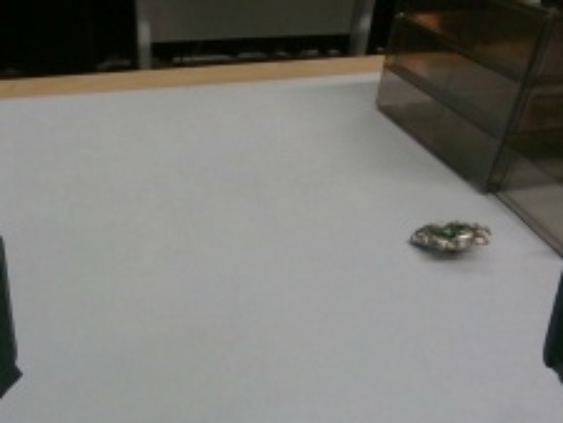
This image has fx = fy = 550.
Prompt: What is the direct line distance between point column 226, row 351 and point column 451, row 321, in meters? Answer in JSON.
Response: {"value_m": 0.103}

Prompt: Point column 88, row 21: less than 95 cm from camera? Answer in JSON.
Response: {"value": false}

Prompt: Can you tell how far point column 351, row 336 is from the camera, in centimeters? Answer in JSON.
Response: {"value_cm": 23.4}

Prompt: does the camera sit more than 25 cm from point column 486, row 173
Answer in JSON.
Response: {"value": true}

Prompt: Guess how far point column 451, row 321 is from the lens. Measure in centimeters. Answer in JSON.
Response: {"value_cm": 24.8}

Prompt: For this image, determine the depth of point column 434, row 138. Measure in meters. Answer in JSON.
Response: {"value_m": 0.379}

